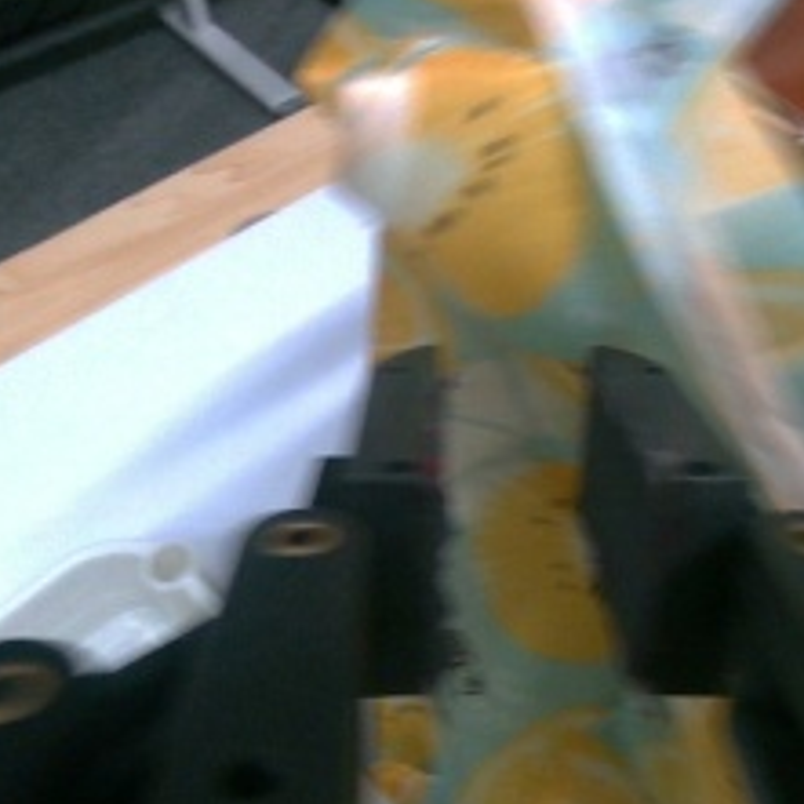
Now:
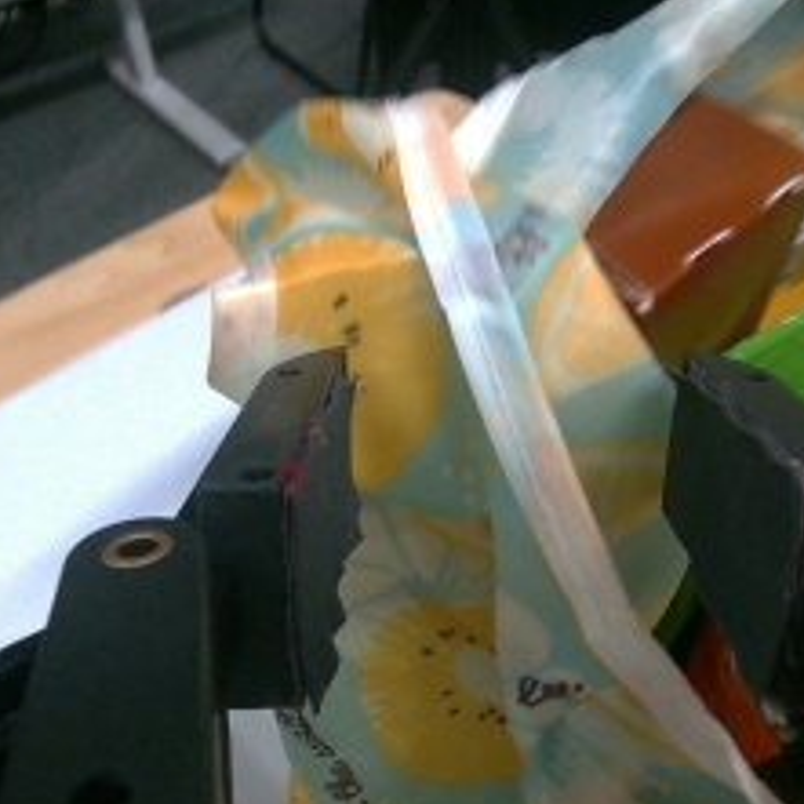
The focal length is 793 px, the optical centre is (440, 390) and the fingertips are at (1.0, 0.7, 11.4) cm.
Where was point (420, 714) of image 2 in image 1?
[534, 587]
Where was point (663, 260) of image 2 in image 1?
out of view
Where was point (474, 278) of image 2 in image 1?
[620, 85]
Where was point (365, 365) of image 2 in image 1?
[499, 190]
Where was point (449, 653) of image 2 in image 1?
[564, 523]
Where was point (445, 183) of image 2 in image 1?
out of view
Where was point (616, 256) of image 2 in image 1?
[773, 87]
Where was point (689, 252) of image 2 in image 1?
out of view
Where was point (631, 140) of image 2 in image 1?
out of view
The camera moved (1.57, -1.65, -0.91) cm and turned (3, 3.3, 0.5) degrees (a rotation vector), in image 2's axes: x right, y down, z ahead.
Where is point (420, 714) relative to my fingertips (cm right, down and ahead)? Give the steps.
Same point in image 1: (534, 587)
Lens distortion: small
Corrected for the turn = (534, 587) rotated by (-3, -3.3, -0.5) degrees = (491, 630)
Disparity in y = 630 - 714 = -84 px
Pixels from centre = 630 - 390 = 240 px
Depth = (focal length * move down - pixels from centre * move ahead) / disparity = (793 * (-1.65) - 240 * (-0.91)) / (-84) = (-1308.45 - (-218.4)) / (-84) = -1090.05 / (-84) = 13.0 cm
Right of the camera = (x - centre x) * depth / focal length = (420 - 440) * 13.0 / 793 = -0.3 cm
Down from the camera = (y - centre y) * depth / focal length = (714 - 390) * 13.0 / 793 = 5.3 cm
From the fingertips = (right, down, depth) - fingertips = (-0.3, 5.3, 13.0) - (1.0, 0.7, 11.4) = (-1.3, 4.6, 1.6) cm
If I closed now, would that point be between the fingertips? no
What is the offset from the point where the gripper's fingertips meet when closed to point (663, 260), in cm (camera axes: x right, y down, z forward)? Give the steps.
Same point in image 1: out of view, so can't triangulate
Depth ≈ 12.1 cm
Right of the camera = (x - centre x) * depth / focal length = (663 - 440) * 12.1 / 793 = 3.4 cm
Down from the camera = (y - centre y) * depth / focal length = (260 - 390) * 12.1 / 793 = -2.0 cm
From the fingertips = (right, down, depth) - fingertips = (3.4, -2.0, 12.1) - (1.0, 0.7, 11.4) = (2.4, -2.7, 0.7) cm
If I closed now, would that point be between the fingertips? no
